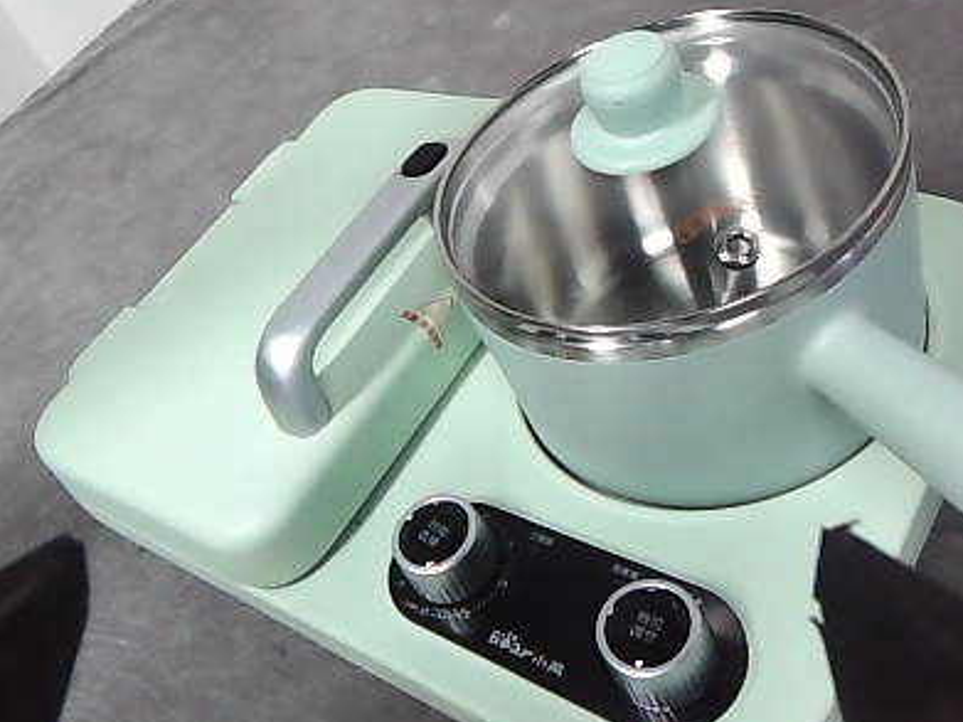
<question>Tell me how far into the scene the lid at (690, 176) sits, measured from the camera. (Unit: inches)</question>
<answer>14.5 inches</answer>
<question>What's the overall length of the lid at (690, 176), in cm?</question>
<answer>15.5 centimetres</answer>
